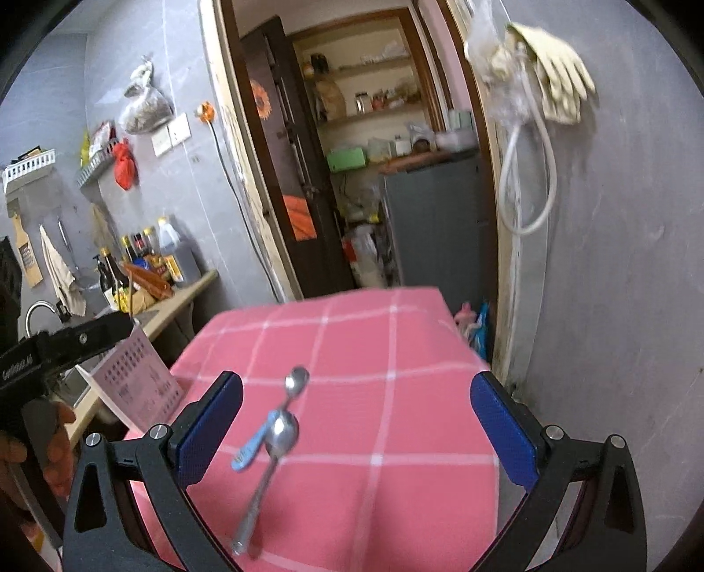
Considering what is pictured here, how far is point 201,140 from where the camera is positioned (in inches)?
24.15

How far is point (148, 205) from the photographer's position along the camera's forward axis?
73.4 centimetres

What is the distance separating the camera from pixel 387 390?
270mm

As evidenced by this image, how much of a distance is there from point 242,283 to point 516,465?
907 mm

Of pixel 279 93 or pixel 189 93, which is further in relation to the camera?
pixel 279 93

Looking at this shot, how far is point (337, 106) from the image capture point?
1579 millimetres

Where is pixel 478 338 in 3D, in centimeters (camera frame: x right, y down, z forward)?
(52.9, 17.5, 106.0)

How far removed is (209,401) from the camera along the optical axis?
8.1 centimetres

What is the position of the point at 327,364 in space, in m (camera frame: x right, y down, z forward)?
(-0.032, 0.083, 0.327)

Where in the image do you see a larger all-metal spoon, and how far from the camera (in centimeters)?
(281,435), 24.1 centimeters

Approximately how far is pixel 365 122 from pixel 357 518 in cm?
209.1

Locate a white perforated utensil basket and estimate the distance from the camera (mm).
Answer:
[132, 383], 254 mm

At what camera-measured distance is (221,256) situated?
81.3cm

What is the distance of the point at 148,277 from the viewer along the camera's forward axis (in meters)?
0.68

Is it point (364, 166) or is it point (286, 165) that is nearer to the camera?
point (286, 165)

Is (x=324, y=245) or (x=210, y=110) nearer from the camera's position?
(x=210, y=110)

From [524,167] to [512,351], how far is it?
644mm

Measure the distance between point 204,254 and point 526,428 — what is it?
0.96 m

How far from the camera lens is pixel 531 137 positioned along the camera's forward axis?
471 millimetres
